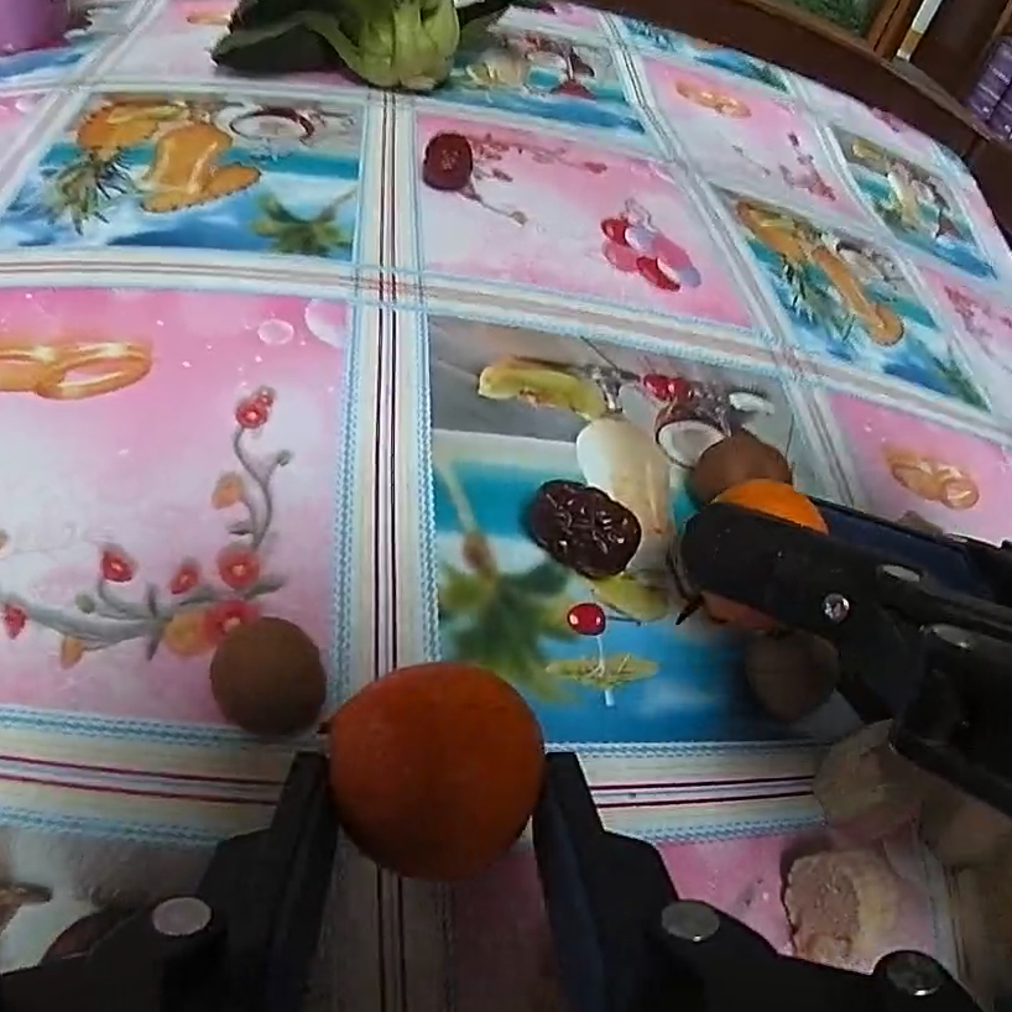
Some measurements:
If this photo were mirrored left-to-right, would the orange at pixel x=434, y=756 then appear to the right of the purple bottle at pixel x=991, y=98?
yes
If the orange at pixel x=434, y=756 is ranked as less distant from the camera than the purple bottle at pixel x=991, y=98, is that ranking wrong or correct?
correct
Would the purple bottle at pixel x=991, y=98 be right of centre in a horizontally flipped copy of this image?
no
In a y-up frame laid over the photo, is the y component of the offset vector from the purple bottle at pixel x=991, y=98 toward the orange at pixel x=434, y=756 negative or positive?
negative
